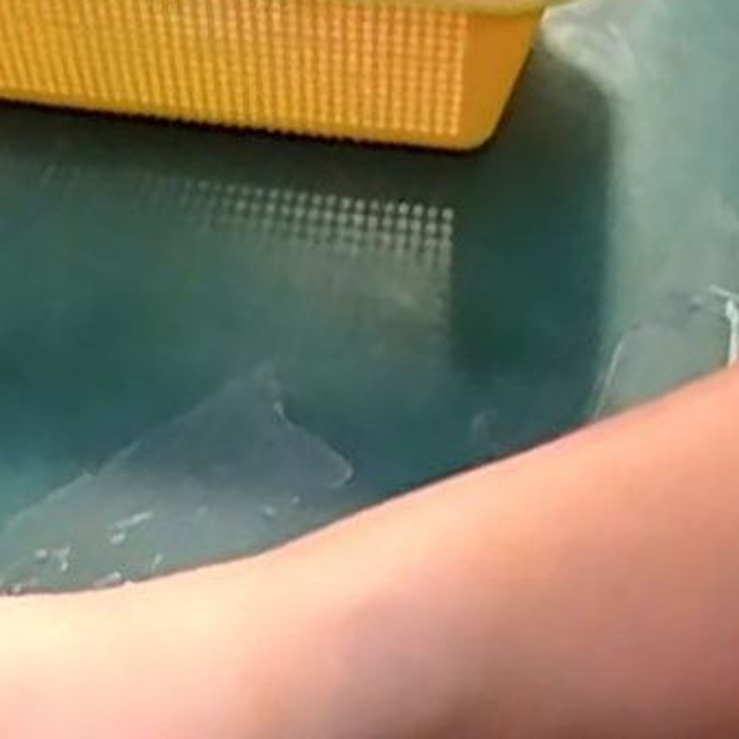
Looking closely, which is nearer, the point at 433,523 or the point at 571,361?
the point at 433,523

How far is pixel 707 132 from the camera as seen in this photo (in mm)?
474

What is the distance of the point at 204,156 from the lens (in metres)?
0.46

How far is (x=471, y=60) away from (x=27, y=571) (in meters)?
0.18

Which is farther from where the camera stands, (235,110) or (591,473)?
(235,110)

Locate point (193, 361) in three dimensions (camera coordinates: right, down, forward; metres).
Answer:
(-0.046, -0.002, 0.397)

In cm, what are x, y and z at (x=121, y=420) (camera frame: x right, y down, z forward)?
(-6.3, 1.3, 38.3)

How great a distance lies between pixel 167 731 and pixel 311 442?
0.586 feet

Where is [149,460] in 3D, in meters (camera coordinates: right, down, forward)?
(-0.054, 0.022, 0.374)

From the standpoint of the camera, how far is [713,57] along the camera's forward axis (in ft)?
1.66

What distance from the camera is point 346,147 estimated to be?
1.503 ft

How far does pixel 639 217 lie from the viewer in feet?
1.47

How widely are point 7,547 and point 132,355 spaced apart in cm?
7.2

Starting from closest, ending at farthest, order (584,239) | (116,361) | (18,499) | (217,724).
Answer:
(217,724)
(18,499)
(116,361)
(584,239)

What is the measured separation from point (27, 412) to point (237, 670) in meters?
0.18

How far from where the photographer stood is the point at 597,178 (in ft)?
1.51

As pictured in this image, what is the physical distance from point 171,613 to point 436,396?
182mm

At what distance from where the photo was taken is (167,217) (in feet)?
1.43

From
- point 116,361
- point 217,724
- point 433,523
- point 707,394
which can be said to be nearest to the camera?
point 217,724

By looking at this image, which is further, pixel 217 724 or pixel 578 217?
pixel 578 217

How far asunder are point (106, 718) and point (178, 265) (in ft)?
0.77

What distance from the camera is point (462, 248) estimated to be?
43.3cm

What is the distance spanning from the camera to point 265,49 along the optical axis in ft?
1.40
